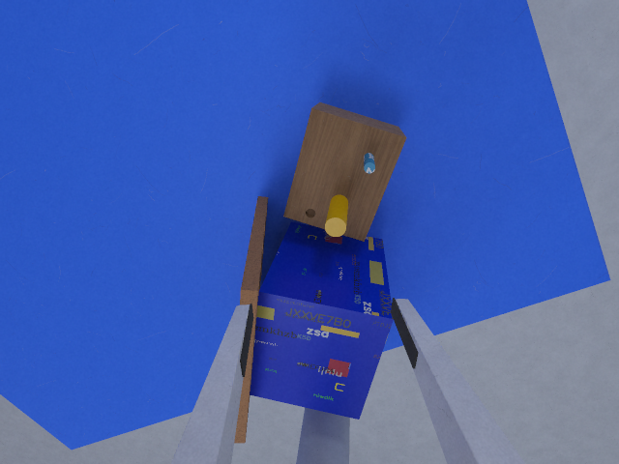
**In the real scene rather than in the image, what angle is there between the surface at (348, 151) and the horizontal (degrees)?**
0 degrees

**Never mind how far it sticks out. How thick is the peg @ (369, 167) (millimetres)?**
8 millimeters

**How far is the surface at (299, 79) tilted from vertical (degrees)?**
90 degrees

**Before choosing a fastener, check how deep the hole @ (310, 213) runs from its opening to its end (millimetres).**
6 millimeters

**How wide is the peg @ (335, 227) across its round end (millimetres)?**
15 millimeters

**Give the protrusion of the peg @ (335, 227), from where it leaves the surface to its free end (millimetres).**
47 millimeters

